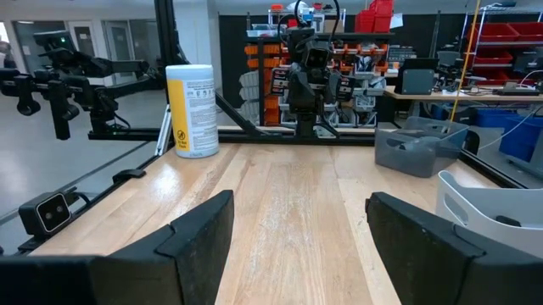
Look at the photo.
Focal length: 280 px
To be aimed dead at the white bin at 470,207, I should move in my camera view down.
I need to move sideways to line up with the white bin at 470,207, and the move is 8.0 inches right.
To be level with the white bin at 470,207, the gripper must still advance 6.4 inches.
